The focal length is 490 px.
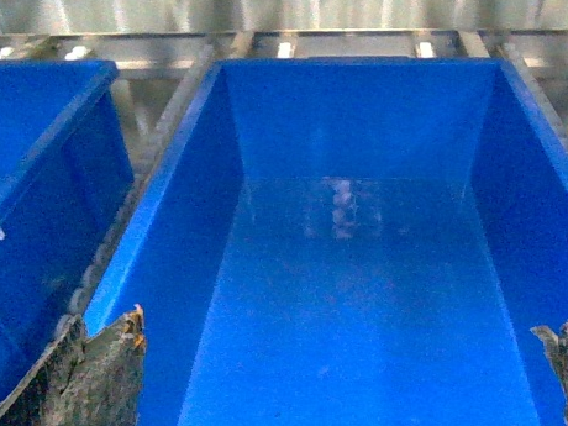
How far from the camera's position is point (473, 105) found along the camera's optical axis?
634mm

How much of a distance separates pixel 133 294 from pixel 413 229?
385 mm

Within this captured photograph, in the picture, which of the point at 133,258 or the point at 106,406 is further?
the point at 133,258

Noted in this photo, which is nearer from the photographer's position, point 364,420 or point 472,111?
point 364,420

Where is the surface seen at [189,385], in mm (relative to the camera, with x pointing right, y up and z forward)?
(-90, -165, 473)

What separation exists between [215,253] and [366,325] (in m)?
0.194

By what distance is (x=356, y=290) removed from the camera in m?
0.558

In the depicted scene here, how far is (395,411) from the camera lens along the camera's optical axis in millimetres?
439

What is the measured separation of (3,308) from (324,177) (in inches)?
17.12

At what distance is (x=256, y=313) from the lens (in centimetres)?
54.1

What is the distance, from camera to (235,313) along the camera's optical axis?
54.3cm

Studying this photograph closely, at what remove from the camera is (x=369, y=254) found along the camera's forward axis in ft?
1.969

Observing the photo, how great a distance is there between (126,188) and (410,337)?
0.425 metres

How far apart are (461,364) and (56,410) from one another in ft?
1.511

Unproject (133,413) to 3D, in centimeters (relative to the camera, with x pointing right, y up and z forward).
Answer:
(-3.0, -4.0, 9.8)

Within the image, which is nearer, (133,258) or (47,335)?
(133,258)

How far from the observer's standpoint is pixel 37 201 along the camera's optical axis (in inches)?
19.42

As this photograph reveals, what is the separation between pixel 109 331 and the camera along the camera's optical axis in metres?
0.094

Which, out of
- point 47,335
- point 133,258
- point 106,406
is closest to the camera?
point 106,406

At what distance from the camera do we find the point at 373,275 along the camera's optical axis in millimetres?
572

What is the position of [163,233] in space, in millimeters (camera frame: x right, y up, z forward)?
(-102, -18, 427)

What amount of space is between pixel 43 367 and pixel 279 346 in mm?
442

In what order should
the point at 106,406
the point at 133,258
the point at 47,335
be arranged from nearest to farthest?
the point at 106,406 → the point at 133,258 → the point at 47,335
